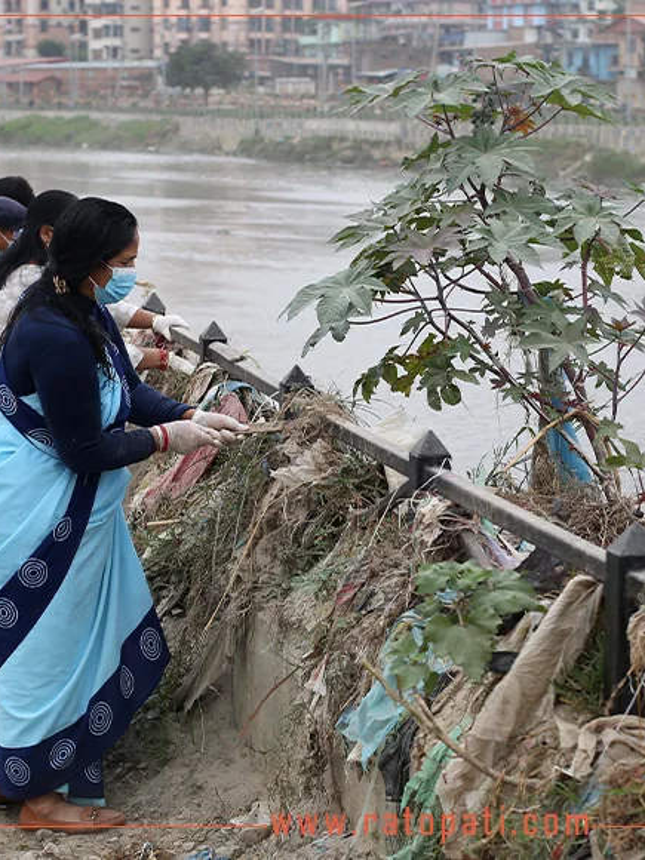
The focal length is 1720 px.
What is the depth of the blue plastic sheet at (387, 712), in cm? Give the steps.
Edges: (414, 608), (363, 765)
Real span ≈ 32.4 cm
Apparent span = sqrt((414 - 363)^2 + (765 - 608)^2) = 165 px
Depth = focal length * real span / apparent span = 1720 * 32.4 / 165 = 337.7 cm
